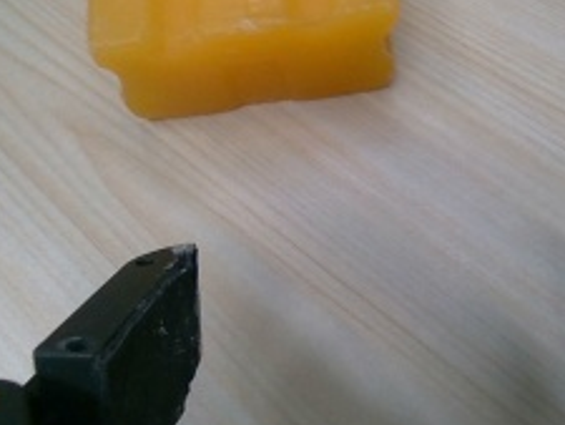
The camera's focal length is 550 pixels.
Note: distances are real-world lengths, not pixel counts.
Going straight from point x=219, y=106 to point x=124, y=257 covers 4.5 centimetres.
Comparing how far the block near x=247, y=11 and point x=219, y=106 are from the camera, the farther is point x=219, y=106.
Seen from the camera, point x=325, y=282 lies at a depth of 12.6 centimetres.
